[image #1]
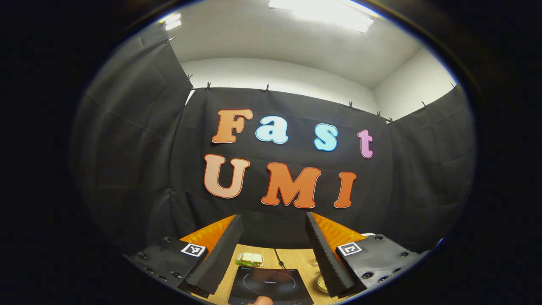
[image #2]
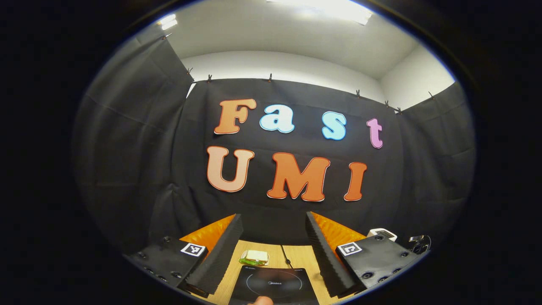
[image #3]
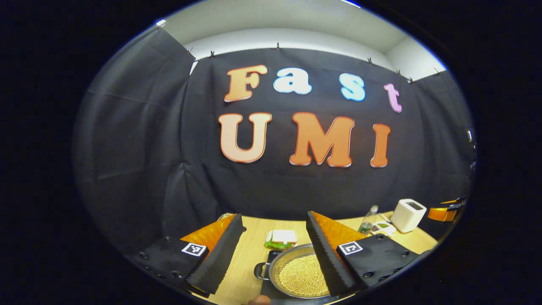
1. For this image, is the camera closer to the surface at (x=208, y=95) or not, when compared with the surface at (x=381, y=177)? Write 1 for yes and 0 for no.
0
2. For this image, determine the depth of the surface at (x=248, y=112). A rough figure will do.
73 cm
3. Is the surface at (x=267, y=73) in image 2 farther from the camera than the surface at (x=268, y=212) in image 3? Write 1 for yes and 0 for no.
1
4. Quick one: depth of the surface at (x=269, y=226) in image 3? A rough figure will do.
63 cm
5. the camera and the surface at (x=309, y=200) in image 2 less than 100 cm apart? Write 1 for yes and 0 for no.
1
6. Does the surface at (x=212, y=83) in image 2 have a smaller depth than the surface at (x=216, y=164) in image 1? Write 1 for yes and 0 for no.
0
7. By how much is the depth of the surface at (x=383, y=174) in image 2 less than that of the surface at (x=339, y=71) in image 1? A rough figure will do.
168 cm
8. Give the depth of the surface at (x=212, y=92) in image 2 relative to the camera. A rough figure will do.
100 cm
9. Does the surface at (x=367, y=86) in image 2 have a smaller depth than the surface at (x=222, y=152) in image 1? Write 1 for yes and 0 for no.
0
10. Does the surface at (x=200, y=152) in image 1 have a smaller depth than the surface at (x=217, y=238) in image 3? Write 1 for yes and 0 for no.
0
